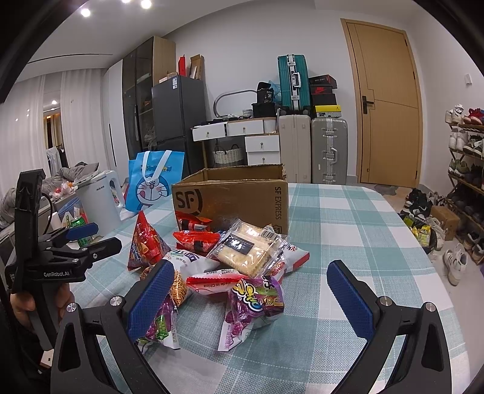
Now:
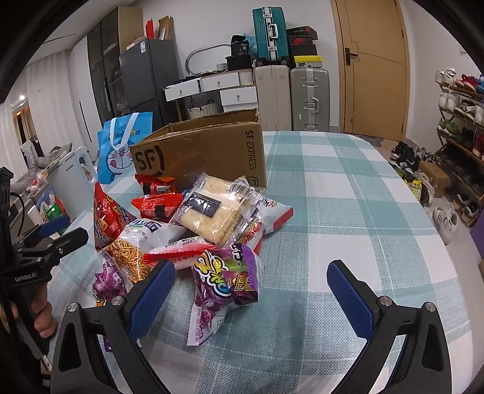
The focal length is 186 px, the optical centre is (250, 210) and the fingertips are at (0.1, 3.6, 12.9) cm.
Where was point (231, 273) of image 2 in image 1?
[262, 296]
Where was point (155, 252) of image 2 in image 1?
[198, 276]
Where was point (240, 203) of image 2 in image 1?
[270, 246]
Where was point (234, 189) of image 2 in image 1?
[265, 235]
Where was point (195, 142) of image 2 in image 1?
[231, 192]
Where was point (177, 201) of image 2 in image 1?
[214, 239]
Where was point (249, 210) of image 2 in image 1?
[276, 252]
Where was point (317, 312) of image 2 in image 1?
[324, 334]
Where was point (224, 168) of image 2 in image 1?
[254, 215]
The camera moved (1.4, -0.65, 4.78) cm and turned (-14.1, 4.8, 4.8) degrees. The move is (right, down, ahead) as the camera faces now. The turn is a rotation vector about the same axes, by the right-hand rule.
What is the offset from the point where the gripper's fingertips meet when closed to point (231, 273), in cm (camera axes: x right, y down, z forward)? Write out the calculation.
Same point in image 1: (262, 296)
Lens distortion: too large to triangulate
Depth ≈ 11.6 cm
Right of the camera ≈ -1.2 cm
Down from the camera ≈ 4.1 cm
From the fingertips = (right, down, depth) - fingertips = (-1.2, 4.1, 11.6) - (0.1, 3.6, 12.9) = (-1.3, 0.5, -1.3) cm
Between the fingers? yes
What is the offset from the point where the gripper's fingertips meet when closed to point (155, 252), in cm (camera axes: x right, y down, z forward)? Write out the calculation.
Same point in image 1: (198, 276)
Lens distortion: too large to triangulate
Depth ≈ 14.5 cm
Right of the camera ≈ -8.4 cm
Down from the camera ≈ 3.7 cm
From the fingertips = (right, down, depth) - fingertips = (-8.4, 3.7, 14.5) - (0.1, 3.6, 12.9) = (-8.5, 0.1, 1.6) cm
Between the fingers? no
